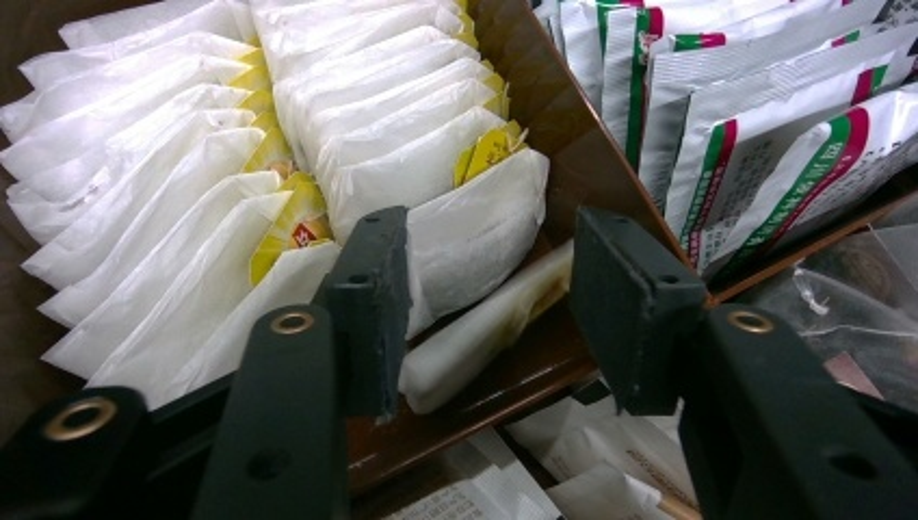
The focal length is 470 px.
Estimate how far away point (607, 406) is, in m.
0.092
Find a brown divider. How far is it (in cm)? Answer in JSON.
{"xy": [564, 152], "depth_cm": 12.5}
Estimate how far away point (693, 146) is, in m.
0.112
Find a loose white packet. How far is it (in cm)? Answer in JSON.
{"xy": [488, 326], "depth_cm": 11.3}
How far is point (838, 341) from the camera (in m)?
0.106
